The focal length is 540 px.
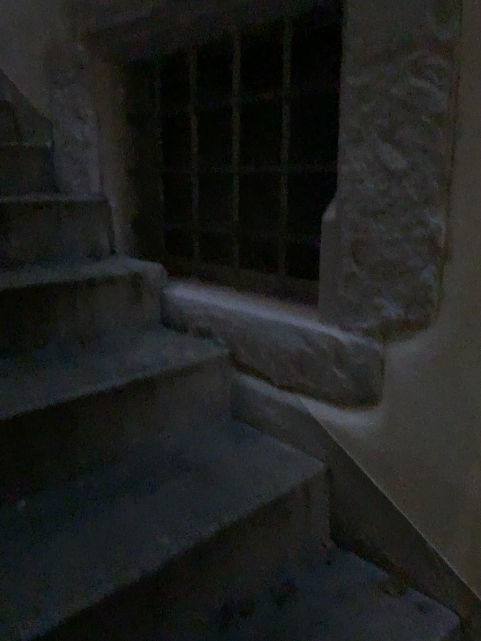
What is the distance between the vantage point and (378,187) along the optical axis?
0.99 m

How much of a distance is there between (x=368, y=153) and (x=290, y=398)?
0.56 metres

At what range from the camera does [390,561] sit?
1.08 meters

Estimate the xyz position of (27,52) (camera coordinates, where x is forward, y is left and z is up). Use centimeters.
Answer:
(190, 74, 92)

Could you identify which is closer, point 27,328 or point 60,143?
point 27,328

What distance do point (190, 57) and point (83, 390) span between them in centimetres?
101

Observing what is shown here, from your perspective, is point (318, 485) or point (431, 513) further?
point (318, 485)

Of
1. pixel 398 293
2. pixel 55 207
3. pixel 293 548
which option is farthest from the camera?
pixel 55 207

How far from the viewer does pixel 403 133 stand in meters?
0.93

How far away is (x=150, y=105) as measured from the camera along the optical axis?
173 cm

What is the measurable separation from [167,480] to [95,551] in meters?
0.23

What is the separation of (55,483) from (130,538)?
236 mm

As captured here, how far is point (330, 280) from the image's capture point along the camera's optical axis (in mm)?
1128

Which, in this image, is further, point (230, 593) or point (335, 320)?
point (335, 320)

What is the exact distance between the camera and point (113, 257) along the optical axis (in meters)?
1.54

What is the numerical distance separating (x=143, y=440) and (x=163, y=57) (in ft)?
3.67

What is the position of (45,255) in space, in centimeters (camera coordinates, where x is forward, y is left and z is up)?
(162, 58, 17)

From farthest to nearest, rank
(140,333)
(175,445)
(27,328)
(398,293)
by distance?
(140,333) > (27,328) > (175,445) > (398,293)

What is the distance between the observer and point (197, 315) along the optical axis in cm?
144

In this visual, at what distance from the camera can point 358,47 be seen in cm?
97

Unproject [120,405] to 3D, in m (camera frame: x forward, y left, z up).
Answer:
(1.17, 0.26, -0.20)

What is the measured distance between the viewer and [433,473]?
3.20 feet

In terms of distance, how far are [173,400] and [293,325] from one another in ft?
1.10
